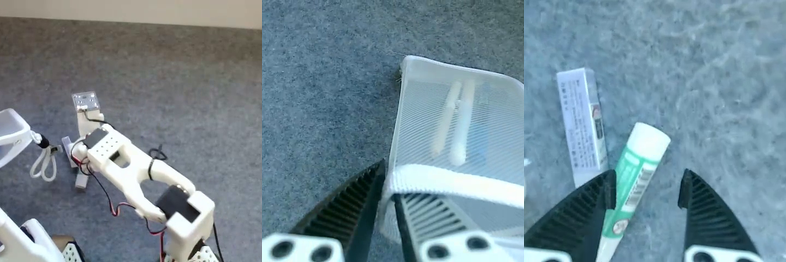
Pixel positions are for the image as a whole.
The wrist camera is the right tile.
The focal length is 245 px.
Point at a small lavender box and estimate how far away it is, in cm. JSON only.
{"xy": [582, 128], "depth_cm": 12.7}
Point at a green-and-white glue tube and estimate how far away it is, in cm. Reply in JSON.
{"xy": [638, 164], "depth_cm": 12.3}
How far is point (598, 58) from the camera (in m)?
0.137
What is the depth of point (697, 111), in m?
0.132
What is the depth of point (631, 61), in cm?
13.4
